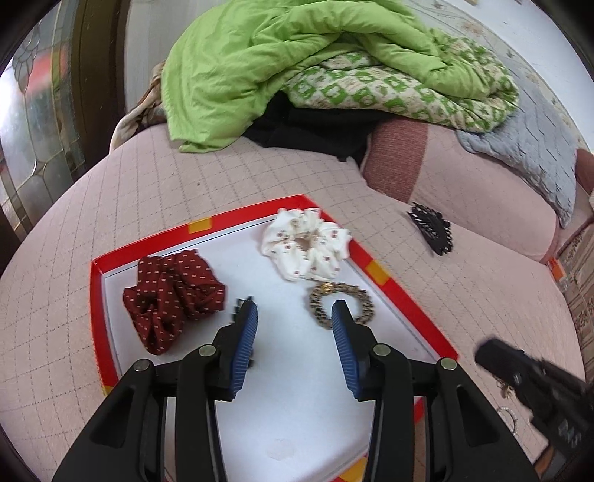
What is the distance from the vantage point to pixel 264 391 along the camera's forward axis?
0.147 metres

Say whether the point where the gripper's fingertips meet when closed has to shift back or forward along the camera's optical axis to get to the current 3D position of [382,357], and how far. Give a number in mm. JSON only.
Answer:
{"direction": "back", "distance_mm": 59}

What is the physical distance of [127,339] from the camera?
14.5 cm

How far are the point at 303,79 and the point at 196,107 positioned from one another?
0.212 m

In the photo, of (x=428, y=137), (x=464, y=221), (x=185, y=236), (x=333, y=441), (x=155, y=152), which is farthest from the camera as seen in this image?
(x=464, y=221)

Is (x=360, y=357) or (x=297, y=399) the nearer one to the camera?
(x=360, y=357)

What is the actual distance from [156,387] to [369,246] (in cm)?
28.7

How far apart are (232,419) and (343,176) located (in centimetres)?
40.0

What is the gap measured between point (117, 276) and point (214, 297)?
0.386ft

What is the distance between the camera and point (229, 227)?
9.83 inches

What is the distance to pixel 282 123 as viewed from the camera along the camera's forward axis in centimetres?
40.7

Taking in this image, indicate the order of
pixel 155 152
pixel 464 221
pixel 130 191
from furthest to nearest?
pixel 464 221 → pixel 155 152 → pixel 130 191

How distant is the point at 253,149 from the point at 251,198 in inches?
5.46

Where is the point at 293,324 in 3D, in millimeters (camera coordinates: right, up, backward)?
(-1, -66, -192)

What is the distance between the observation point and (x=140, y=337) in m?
0.138

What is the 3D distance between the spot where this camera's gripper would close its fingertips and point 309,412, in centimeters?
9.2

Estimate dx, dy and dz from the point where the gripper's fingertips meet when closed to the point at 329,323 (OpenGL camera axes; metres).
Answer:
(0.030, -0.031, -0.060)

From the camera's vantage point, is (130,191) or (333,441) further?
(130,191)

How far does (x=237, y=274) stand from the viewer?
21.5cm

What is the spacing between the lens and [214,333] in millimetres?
170

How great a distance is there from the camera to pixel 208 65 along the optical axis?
0.943 feet

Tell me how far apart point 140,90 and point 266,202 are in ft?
2.788

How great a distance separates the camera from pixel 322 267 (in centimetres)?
21.5

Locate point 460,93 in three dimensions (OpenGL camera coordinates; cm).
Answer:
(34.5, 32.4, -29.8)

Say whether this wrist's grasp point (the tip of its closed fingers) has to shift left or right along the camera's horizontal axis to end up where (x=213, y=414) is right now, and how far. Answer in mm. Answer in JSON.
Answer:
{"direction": "left", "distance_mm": 24}

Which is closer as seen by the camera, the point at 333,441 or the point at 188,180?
the point at 333,441

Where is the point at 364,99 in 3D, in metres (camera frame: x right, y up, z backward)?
(0.130, 0.278, -0.346)
